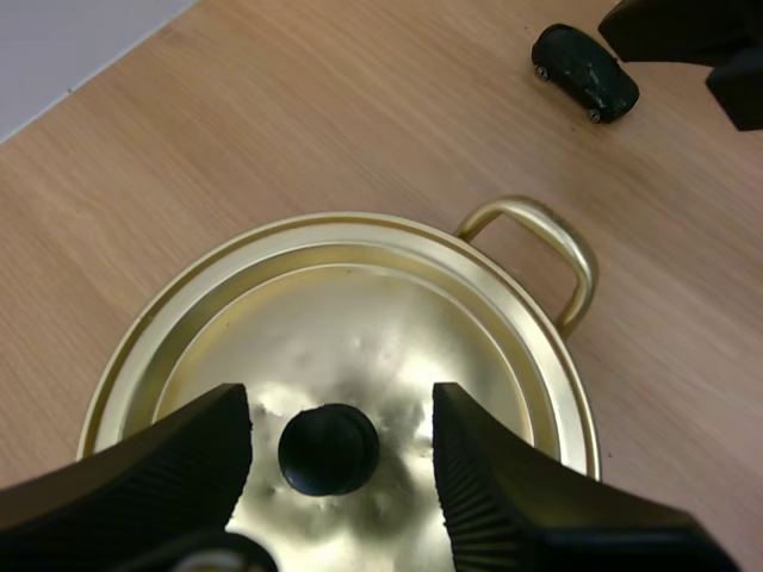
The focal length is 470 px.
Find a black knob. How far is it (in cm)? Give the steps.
Location: (328, 448)
Opposite edges: (329, 404), (329, 495)
Size in the image = 495 - 404 = 91 px
Real size: about 2.4 cm
Distance from the camera = focal length * real size / size in the image = 470 * 2.4 / 91 = 12.4 cm
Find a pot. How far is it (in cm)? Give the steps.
Location: (358, 322)
Opposite edges: (97, 389), (581, 382)
Size in the image = sqrt((581 - 97)^2 + (389 - 382)^2) = 484 px
Real size: about 16.4 cm
Distance from the camera = focal length * real size / size in the image = 470 * 16.4 / 484 = 15.9 cm
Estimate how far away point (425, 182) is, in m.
0.26
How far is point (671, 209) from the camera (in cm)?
25.2
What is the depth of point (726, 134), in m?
0.27
